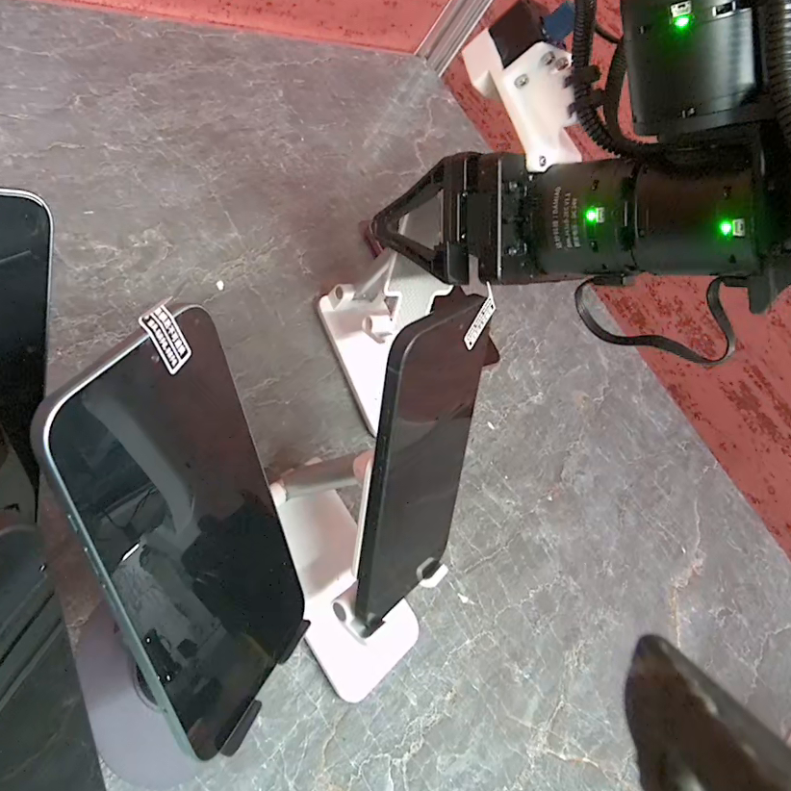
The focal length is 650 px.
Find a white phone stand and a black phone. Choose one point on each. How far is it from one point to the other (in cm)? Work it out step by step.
White phone stand: pixel (334, 650), depth ~ 34.1 cm
Black phone: pixel (443, 352), depth ~ 27.4 cm
Gap in the image plane ~ 15.6 cm
Depth gap = 34.1 - 27.4 = 6.7 cm
Straight-line distance = sqrt(gap in the image plane**2 + depth gap**2) = sqrt(15.6**2 + 6.7**2) = 17.0 cm
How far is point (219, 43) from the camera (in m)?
0.628
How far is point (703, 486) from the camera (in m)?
0.602
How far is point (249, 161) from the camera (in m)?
0.549
